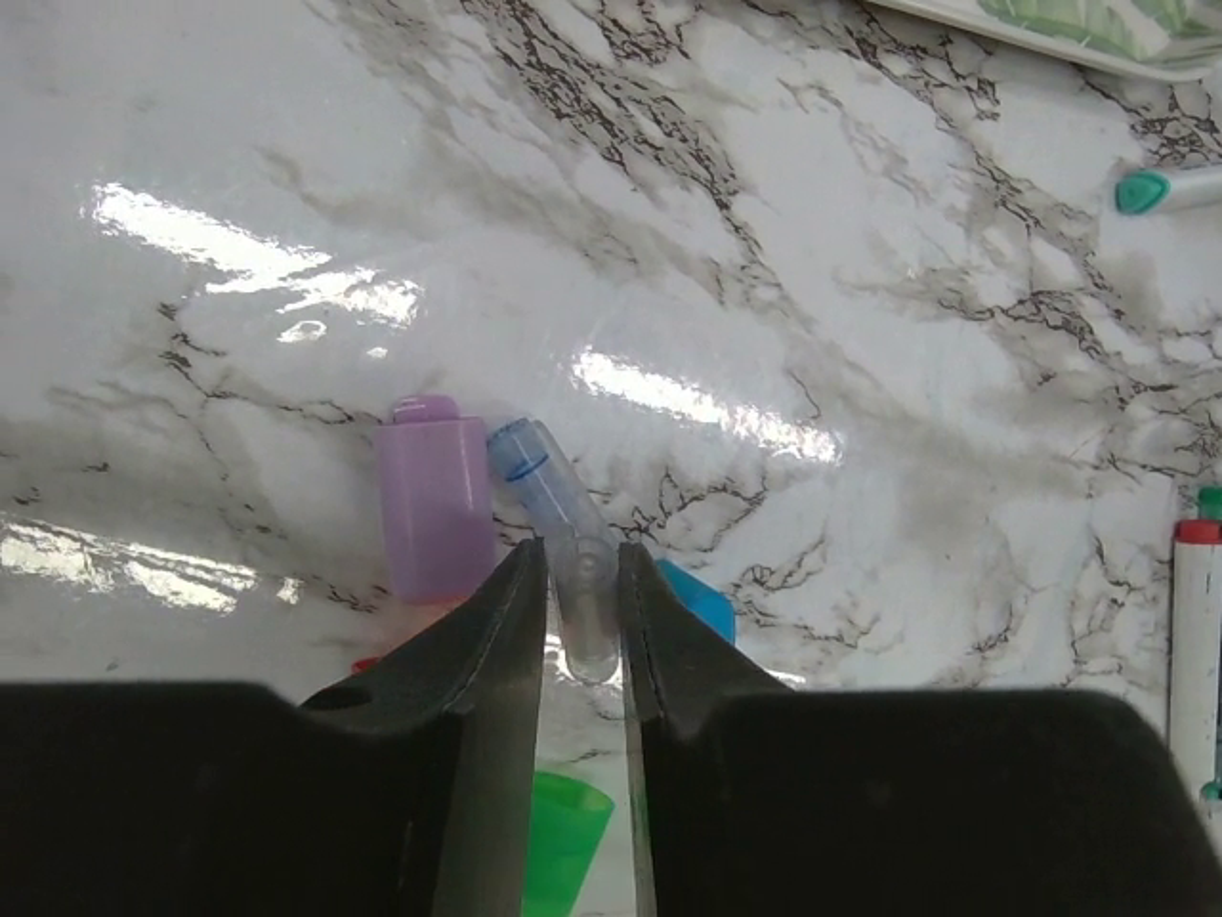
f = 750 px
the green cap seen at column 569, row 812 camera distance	18.2 centimeters
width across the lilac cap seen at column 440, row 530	2.3 centimeters
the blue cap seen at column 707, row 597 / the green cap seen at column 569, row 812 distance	6.5 centimeters
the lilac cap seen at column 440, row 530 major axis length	4.5 centimeters
